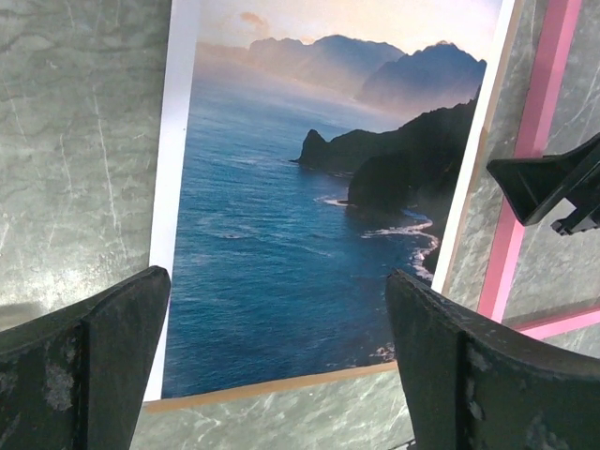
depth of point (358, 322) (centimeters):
38.9
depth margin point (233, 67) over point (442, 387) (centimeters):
17.7
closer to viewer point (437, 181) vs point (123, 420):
point (123, 420)
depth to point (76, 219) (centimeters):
25.4
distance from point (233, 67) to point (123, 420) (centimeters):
22.6
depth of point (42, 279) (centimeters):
25.4
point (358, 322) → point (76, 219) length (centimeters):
26.0
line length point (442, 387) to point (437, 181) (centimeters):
31.9
